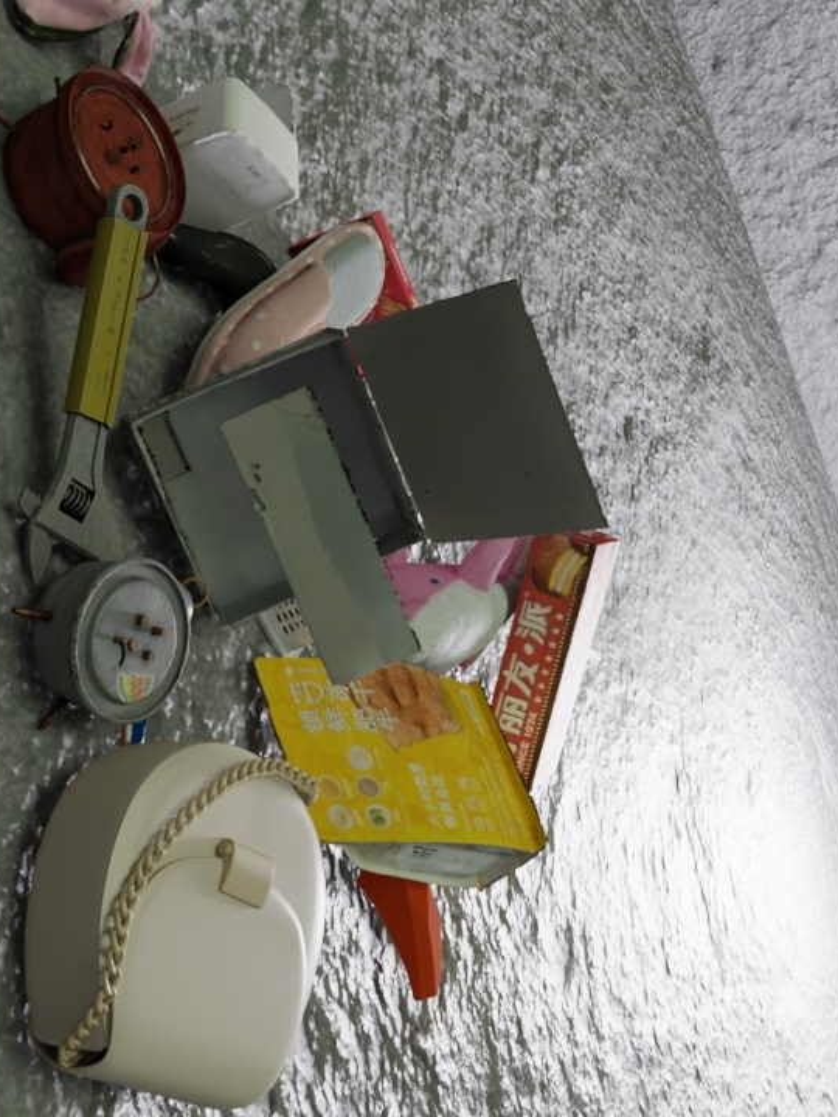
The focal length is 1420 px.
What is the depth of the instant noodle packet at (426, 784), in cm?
108.9
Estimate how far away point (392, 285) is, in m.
1.240
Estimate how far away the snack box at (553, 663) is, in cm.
131.3
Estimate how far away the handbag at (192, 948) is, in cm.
87.6
